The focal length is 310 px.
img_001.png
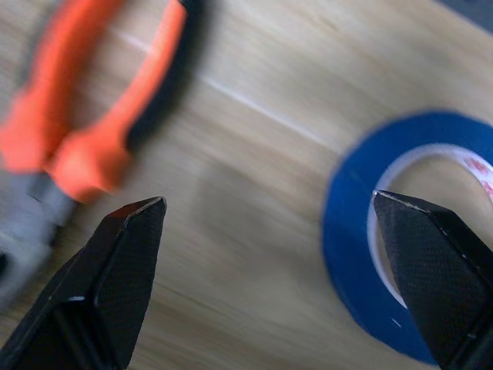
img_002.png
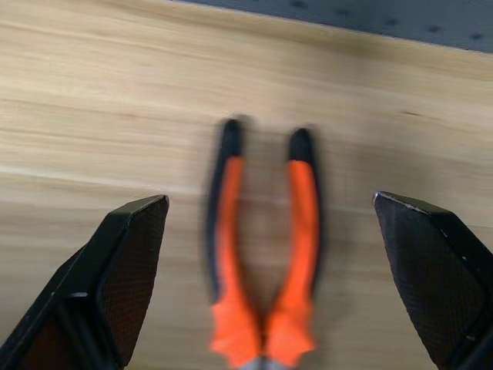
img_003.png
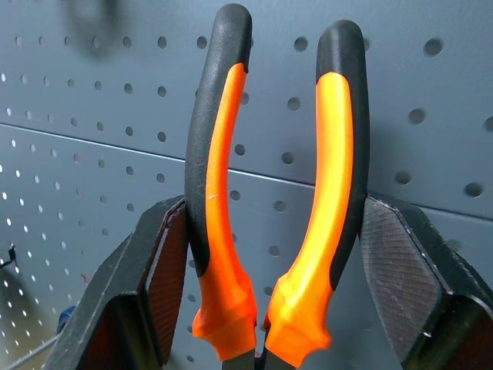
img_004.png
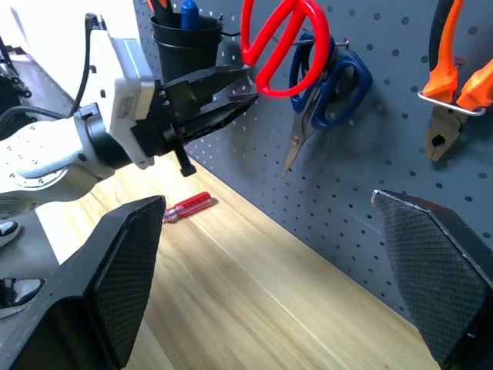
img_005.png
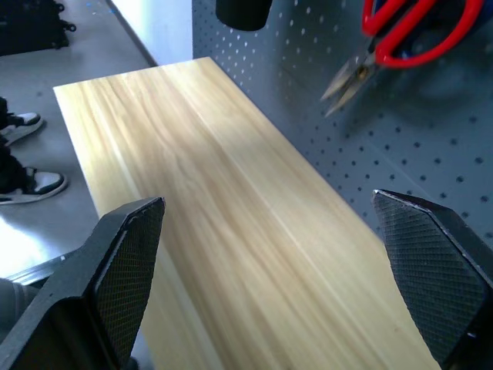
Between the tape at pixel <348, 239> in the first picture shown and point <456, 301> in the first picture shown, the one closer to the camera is point <456, 301> in the first picture shown.
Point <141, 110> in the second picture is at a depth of 0.157 meters.
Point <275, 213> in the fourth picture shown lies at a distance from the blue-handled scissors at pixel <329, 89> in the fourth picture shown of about 0.261 meters.
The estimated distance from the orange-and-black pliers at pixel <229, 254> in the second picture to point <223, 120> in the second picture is 0.070 meters.
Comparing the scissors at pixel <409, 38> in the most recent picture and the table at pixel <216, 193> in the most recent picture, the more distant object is the table.
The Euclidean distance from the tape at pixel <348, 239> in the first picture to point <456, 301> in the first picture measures 0.070 meters.
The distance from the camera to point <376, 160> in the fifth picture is 0.367 meters.
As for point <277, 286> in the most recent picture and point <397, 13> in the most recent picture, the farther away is point <277, 286> in the most recent picture.
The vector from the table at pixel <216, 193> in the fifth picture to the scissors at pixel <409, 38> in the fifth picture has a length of 0.265 meters.
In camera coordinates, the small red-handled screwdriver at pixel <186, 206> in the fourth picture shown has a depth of 0.504 meters.
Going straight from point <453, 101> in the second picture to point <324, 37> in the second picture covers 0.086 meters.
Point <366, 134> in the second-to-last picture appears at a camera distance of 0.308 meters.
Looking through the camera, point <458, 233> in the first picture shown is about 0.069 meters away.
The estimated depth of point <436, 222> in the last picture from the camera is 0.072 meters.
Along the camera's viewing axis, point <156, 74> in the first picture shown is 0.120 meters out.
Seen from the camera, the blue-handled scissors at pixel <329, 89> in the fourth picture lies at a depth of 0.273 meters.
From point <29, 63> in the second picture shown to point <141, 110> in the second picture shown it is 0.063 meters.
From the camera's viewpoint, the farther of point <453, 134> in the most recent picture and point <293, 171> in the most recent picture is point <293, 171> in the most recent picture.
